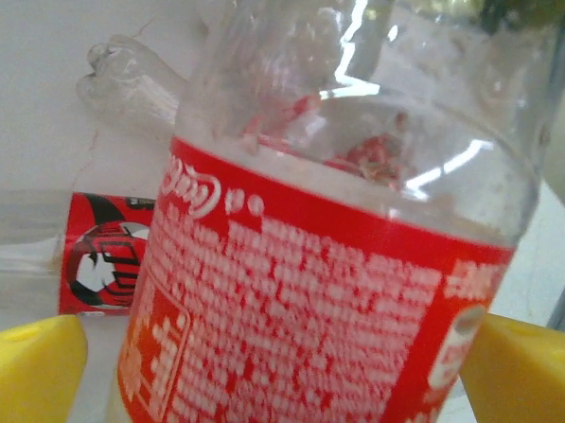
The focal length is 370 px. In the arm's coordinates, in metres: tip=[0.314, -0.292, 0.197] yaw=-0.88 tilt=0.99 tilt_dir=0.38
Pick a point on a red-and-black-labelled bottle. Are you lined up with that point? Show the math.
Red-and-black-labelled bottle: pixel (102, 263)
Where the gripper would land if it went straight down: (152, 365)
Gap right in the picture: about -0.042 m
Gap up in the picture: about 0.044 m
Picture right, in the arm's axes = (cos(yaw), sin(yaw)) = (cos(-0.88), sin(-0.88)) = (0.637, -0.771)
Picture up, in the arm's axes = (-sin(yaw), cos(yaw)) = (0.771, 0.637)
Move = gap right * picture right + gap up * picture up = -0.042 * (0.637, -0.771) + 0.044 * (0.771, 0.637) = (0.007, 0.060) m
Target = tip + move = (0.314, -0.292) + (0.007, 0.060) = (0.321, -0.232) m
Distance to move = sqrt(0.007^2 + 0.060^2) = 0.060 m
Lined up (within 0.02 m)? 0.060 >= 0.02, so no
